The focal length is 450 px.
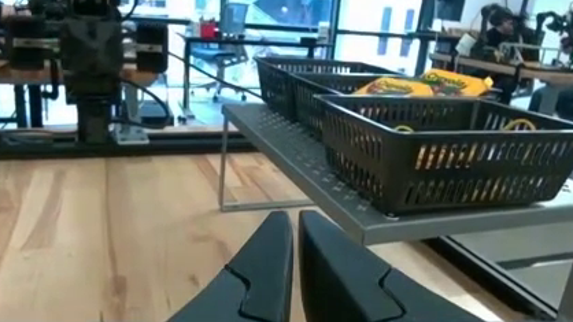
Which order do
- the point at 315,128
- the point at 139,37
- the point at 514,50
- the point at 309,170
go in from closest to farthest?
the point at 309,170, the point at 315,128, the point at 139,37, the point at 514,50

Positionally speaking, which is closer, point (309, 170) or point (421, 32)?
point (309, 170)

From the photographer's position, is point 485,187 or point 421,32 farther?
point 421,32

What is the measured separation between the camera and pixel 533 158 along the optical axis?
10.73 inches

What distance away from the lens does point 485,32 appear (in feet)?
11.822

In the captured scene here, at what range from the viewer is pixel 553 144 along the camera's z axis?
272mm

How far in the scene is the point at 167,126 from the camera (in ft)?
2.687

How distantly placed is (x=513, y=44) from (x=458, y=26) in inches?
26.02

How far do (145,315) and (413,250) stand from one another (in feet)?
1.001

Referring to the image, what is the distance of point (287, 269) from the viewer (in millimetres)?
77

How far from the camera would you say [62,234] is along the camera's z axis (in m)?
0.464

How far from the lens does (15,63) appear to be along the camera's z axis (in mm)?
500

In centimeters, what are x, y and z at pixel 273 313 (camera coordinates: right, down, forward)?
(-0.2, 2.1, 6.1)

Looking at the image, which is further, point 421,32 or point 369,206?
point 421,32

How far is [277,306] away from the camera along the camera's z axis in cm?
6.4

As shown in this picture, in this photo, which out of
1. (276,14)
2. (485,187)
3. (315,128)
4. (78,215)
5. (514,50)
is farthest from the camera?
(276,14)

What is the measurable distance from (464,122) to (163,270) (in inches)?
11.92

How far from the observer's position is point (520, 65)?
3236 mm

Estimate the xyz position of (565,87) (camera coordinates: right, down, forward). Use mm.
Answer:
(1842, -490, 3053)

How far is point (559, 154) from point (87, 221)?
1.498ft

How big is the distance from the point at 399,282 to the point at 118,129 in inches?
29.78

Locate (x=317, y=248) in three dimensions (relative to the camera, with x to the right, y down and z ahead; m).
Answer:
(0.006, 0.017, 0.087)

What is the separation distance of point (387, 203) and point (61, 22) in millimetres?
445
